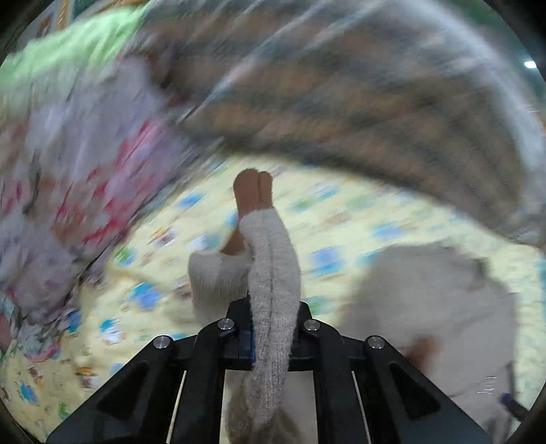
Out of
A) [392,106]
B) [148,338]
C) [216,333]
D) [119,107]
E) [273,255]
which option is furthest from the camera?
[392,106]

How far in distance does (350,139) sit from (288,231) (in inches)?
6.98

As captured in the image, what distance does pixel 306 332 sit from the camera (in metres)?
0.075

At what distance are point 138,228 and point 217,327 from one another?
0.732ft

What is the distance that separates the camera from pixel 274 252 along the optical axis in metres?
0.099

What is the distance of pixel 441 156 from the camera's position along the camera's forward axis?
0.841 ft

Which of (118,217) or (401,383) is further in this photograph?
(118,217)

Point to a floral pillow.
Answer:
(79, 177)

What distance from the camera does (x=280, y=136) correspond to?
0.313m

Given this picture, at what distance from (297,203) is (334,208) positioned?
2.07 inches

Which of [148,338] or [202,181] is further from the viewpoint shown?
[202,181]

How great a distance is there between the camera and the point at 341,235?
26.1cm

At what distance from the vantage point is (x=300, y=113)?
276mm

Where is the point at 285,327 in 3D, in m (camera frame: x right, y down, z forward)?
(0.007, 0.039, 0.076)

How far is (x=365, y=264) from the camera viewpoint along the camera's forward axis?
0.237 m

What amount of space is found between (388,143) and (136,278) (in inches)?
15.78

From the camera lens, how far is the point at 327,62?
210 millimetres

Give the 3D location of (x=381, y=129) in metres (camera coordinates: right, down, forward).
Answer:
(0.172, -0.152, 0.262)
